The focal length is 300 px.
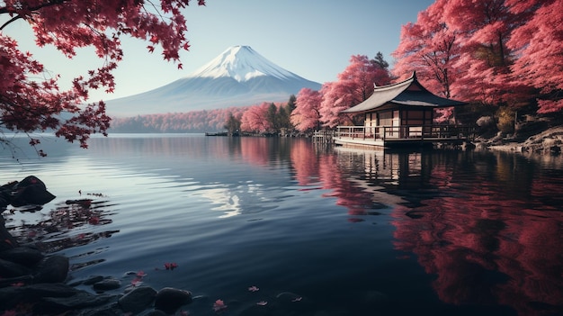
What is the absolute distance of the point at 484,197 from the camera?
7879mm

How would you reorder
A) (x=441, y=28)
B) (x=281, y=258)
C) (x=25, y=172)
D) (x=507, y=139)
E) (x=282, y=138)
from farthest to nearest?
(x=282, y=138) > (x=441, y=28) > (x=507, y=139) > (x=25, y=172) > (x=281, y=258)

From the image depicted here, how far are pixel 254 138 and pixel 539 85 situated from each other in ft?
167

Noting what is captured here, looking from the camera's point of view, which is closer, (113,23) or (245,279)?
(245,279)

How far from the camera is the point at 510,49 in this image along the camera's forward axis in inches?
1003

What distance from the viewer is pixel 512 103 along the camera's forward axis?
78.3ft

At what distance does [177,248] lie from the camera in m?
4.92

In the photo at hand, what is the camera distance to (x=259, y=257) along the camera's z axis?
14.7 ft

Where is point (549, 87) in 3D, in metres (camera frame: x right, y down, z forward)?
(18.18, -4.75, 20.16)

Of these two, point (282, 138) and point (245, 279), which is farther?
point (282, 138)

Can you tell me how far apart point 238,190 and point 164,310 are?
6.86 metres

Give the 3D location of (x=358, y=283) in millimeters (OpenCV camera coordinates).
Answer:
(939, 1526, 3633)

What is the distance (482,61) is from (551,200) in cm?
1914

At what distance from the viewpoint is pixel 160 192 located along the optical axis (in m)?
10.1

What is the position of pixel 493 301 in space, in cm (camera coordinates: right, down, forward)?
(224, 151, 315)

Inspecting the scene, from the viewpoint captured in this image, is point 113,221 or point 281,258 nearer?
point 281,258

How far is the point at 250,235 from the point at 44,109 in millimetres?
5310

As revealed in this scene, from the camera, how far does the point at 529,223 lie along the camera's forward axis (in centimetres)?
559

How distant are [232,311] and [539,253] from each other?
4.36 m

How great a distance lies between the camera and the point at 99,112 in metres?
7.70

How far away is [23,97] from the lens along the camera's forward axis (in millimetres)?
6637

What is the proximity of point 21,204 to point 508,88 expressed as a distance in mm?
27771

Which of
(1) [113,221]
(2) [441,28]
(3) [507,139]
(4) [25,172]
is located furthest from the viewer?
(2) [441,28]
